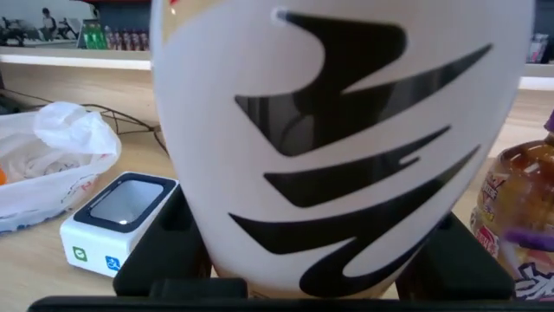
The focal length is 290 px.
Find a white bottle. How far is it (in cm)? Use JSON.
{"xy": [337, 148], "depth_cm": 5.0}
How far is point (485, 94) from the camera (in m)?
0.048
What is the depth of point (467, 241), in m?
0.079
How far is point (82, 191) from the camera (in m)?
0.429
